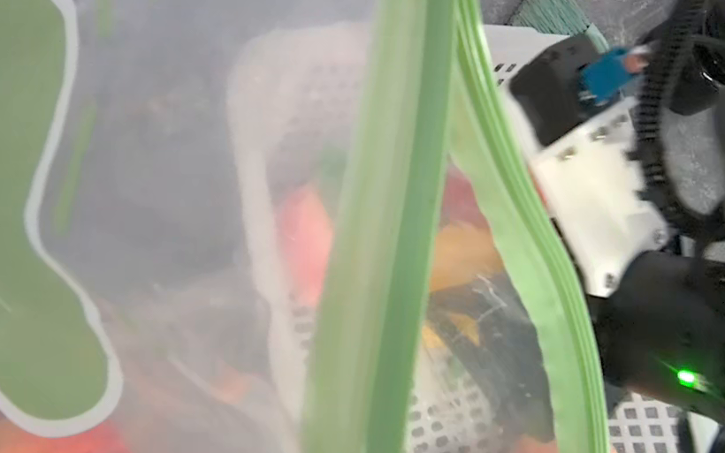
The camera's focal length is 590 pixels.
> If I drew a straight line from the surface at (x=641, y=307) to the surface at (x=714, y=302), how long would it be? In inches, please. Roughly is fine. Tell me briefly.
About 1 in apart.
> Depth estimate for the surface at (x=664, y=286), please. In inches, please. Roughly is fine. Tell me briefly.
Estimated at 8 in.
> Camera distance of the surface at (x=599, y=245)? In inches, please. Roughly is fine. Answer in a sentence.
The camera is 9 in from the surface at (x=599, y=245).
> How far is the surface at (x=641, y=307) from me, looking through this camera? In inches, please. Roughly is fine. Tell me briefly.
8 in.
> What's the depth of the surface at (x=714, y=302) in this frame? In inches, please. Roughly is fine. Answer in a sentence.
That's 7 in.
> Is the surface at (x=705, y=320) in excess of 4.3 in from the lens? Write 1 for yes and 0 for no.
1
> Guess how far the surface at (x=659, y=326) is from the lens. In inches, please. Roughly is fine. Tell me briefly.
Somewhere near 8 in.
